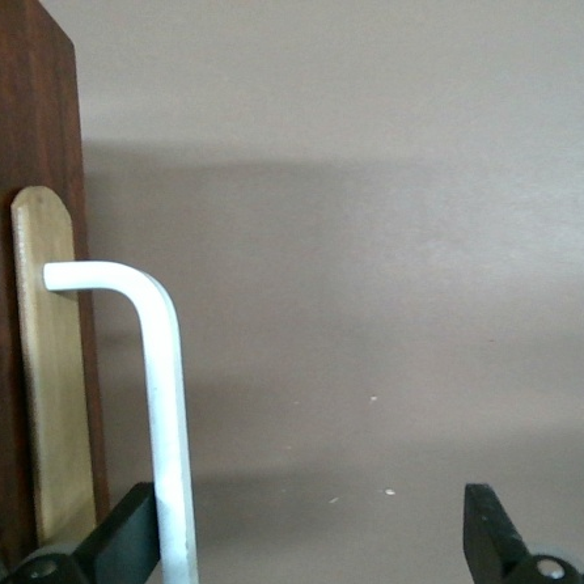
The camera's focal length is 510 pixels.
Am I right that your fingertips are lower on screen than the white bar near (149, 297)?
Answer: yes
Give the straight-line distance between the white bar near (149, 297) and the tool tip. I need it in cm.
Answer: 8.6 cm
